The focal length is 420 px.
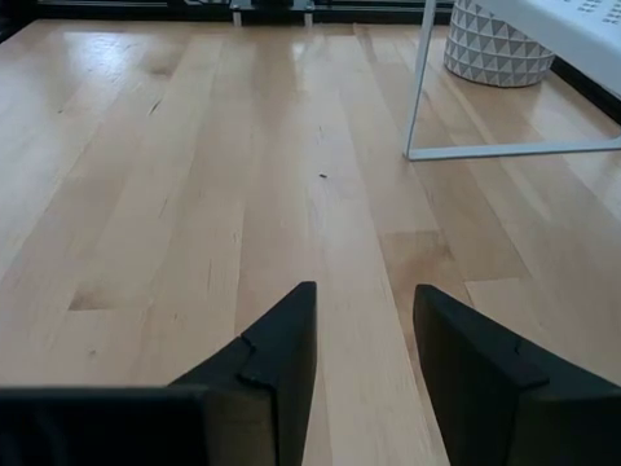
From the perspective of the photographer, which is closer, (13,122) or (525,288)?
(525,288)

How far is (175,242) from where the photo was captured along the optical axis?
282 millimetres

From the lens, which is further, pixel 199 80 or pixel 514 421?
pixel 199 80

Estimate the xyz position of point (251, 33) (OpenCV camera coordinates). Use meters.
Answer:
(-0.083, -0.284, 0.602)

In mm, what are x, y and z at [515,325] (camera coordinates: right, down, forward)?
(117, 53, 234)

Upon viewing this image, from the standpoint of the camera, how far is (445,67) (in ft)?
1.703

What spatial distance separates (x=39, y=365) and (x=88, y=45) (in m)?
0.480

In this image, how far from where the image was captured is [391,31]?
616mm

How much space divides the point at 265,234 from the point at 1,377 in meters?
0.159

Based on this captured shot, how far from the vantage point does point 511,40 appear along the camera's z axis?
1.443ft

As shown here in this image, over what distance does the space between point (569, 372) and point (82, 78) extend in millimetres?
544

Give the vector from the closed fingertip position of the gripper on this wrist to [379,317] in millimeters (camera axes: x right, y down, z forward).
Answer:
(24, 30, 129)

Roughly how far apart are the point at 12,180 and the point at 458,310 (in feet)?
1.186

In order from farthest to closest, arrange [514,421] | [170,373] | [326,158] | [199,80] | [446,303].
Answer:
[199,80]
[326,158]
[170,373]
[446,303]
[514,421]

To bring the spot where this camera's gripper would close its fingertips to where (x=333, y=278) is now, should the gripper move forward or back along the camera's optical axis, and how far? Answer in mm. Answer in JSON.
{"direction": "forward", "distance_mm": 151}

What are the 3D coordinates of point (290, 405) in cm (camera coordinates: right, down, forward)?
(-0.3, 2.9, 7.1)

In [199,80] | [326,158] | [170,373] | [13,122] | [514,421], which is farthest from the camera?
[199,80]

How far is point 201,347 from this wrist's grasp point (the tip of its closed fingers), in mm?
142

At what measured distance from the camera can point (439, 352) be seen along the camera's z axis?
86 millimetres

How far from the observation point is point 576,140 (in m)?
0.393

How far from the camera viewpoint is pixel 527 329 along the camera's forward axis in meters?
0.232

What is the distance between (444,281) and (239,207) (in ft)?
0.500

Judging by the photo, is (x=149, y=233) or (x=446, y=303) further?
(x=149, y=233)

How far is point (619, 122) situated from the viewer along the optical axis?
41.9cm

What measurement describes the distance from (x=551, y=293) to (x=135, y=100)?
0.415 m

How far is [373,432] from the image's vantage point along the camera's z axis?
191 mm

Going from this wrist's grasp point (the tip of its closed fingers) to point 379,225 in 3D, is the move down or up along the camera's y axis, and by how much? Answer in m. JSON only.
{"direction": "up", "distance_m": 0.023}
